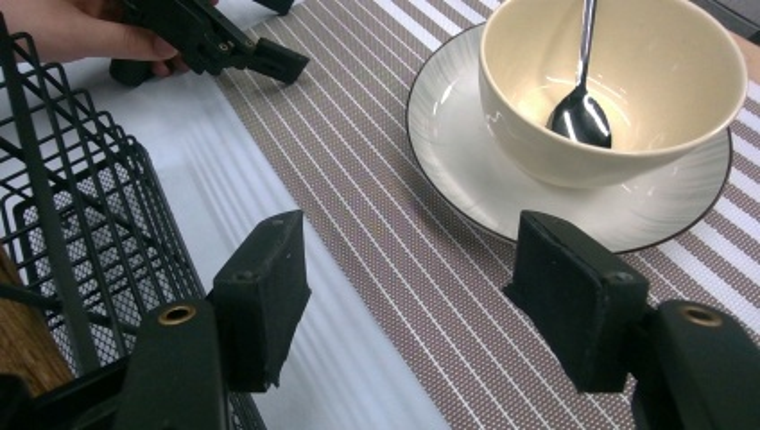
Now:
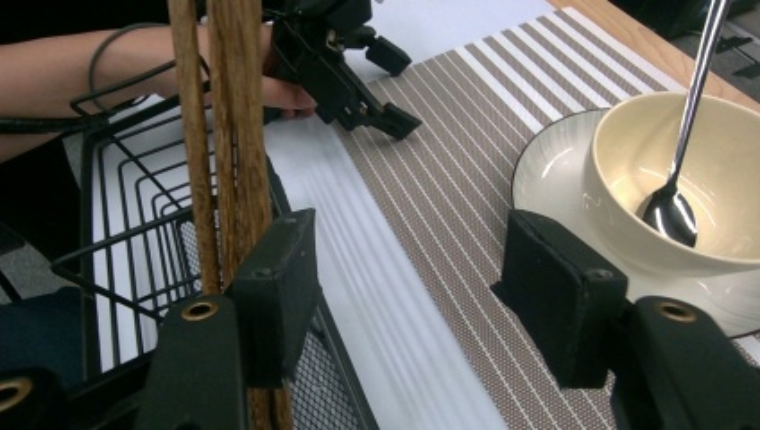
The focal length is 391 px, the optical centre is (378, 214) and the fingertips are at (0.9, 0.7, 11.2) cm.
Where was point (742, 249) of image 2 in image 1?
[658, 146]
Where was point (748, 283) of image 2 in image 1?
[666, 186]
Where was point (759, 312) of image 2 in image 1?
[674, 215]
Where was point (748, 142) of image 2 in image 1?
[656, 28]
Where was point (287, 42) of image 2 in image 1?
out of view
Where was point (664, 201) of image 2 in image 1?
[574, 108]
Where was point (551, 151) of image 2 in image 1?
[452, 70]
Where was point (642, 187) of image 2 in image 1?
[552, 97]
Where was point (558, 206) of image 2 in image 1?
[466, 131]
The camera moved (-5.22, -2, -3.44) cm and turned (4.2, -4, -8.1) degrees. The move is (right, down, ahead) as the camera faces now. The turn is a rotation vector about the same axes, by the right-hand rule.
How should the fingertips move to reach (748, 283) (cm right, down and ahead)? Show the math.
Same point in image 1: (666, 186)
Lens distortion: small
With the camera's turn undone = (666, 186) rotated by (-4.2, 4, 8.1) degrees = (710, 259)
Shift in x = 710 − 748 = -38 px
Pixels from centre = 710 − 378 = 332 px
Depth = (focal length × move right − pixels from centre × move ahead) ÷ shift = (391 × (-5.22) − 332 × (-3.44)) ÷ (-38) = (-2041.02 − (-1142.08)) ÷ (-38) = -898.94 ÷ (-38) = 23.7 cm
Right of the camera ≈ 22.6 cm
Down from the camera ≈ 4.2 cm
From the fingertips = (right, down, depth) − fingertips = (22.6, 4.2, 23.7) − (0.9, 0.7, 11.2) = (21.7, 3.5, 12.5) cm
Between the fingers? no
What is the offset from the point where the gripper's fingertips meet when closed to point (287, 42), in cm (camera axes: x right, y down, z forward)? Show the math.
Same point in image 1: out of view, so can't triangulate
Estimated depth ≈ 27.9 cm
Right of the camera ≈ -6.6 cm
Down from the camera ≈ -12.4 cm
From the fingertips = (right, down, depth) − fingertips = (-6.6, -12.4, 27.9) − (0.9, 0.7, 11.2) = (-7.5, -13.1, 16.7) cm
Between the fingers? no
